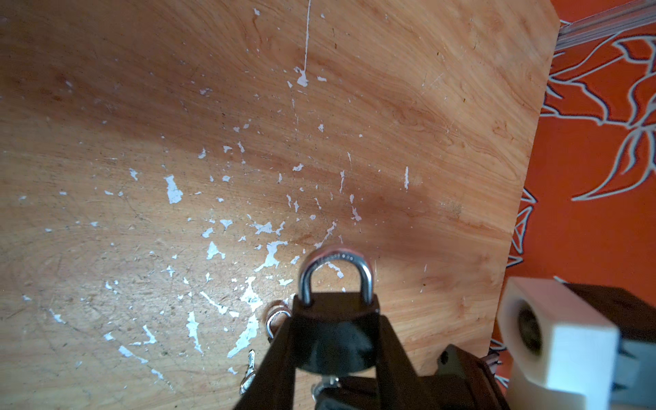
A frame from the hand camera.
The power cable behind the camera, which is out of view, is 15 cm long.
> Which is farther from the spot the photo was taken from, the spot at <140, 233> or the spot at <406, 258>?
spot at <406, 258>
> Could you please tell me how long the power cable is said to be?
15 cm
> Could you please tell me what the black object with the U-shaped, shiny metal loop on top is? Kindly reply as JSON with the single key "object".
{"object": "padlock"}
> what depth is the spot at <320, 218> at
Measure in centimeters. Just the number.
24.4
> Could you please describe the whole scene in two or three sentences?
A black padlock with a shiny metal shackle is at the gripper's dark fingers, above a worn, wood-grained surface with many pale chips and scratches. A metal ring and some small metallic pieces are visible beside it. To the right are an orange-red area with white line patterns and a blurry white device with a dark round opening.
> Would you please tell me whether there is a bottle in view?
No, there isn't.
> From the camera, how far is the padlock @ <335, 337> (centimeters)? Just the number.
8.2
